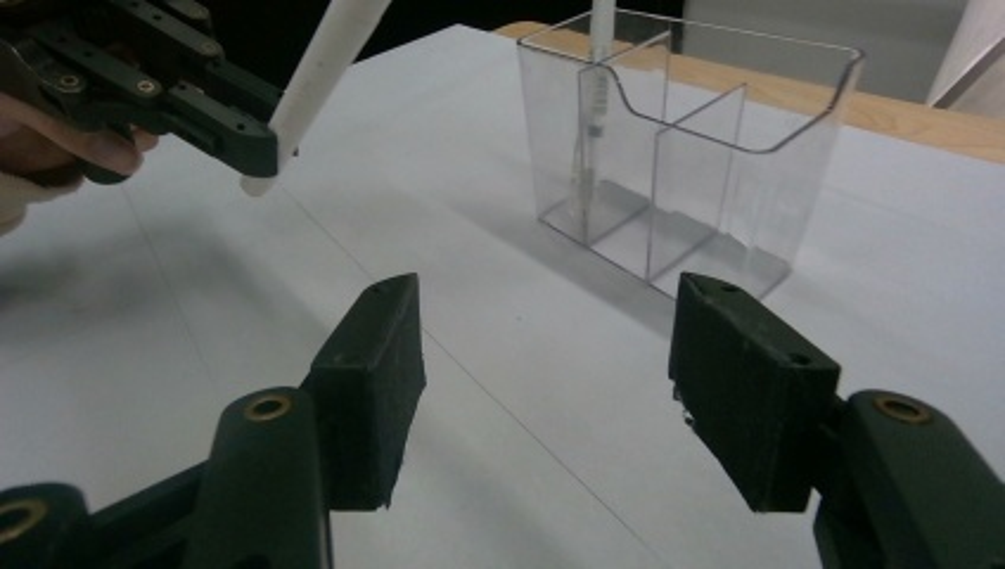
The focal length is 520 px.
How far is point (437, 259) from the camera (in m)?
0.29
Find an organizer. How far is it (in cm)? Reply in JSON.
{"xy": [679, 181], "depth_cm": 19.9}
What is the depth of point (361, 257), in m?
0.30
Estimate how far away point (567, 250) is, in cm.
28.0
